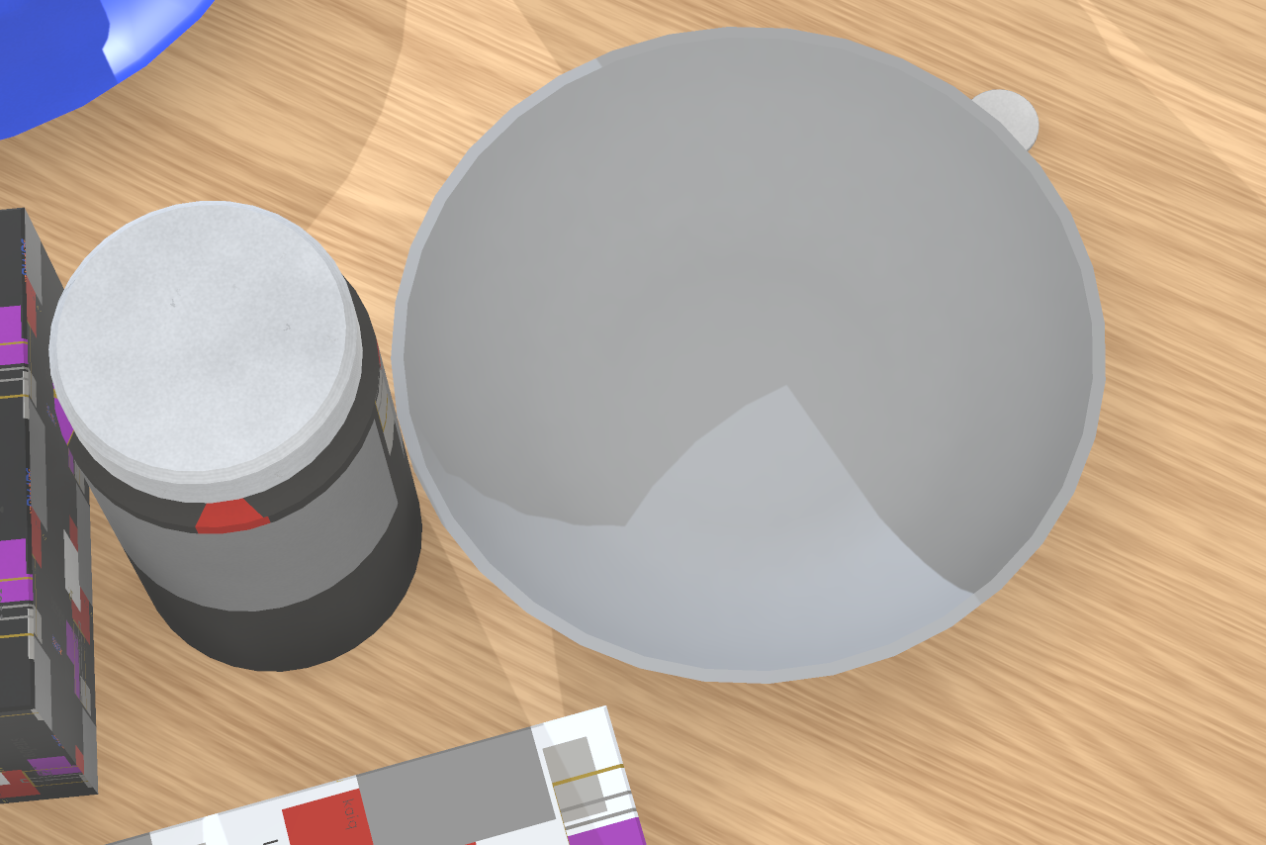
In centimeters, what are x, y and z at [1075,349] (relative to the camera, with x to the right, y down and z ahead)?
(10.5, -1.7, 71.8)

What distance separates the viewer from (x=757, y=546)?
729mm

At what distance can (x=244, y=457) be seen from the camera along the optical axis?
609mm

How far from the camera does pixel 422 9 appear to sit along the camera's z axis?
2.595 feet

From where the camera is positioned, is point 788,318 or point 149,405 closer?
point 149,405

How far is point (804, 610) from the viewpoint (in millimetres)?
714

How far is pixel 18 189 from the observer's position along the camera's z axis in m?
0.775

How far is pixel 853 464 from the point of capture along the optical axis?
73.7 centimetres

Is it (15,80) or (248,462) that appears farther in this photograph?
(15,80)

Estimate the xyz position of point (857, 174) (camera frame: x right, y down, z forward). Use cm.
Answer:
(5.6, -6.2, 75.5)

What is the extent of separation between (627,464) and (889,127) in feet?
0.348

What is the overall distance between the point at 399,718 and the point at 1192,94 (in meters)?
0.258

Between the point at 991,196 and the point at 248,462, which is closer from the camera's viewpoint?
the point at 248,462

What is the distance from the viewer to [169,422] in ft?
2.008

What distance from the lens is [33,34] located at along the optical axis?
2.565ft

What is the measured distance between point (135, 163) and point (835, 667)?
0.758 ft

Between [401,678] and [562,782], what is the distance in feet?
0.214
